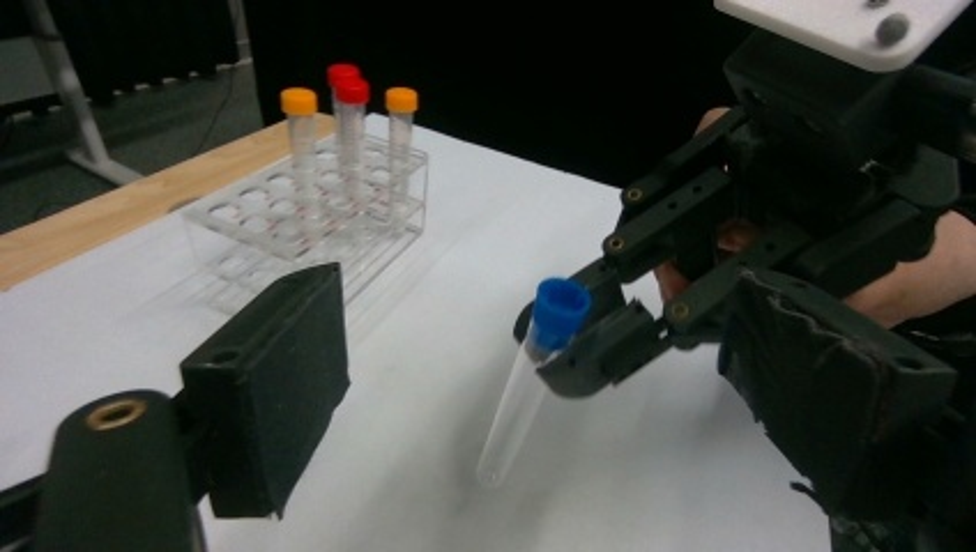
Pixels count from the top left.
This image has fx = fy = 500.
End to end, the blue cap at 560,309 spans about 2.3 cm.
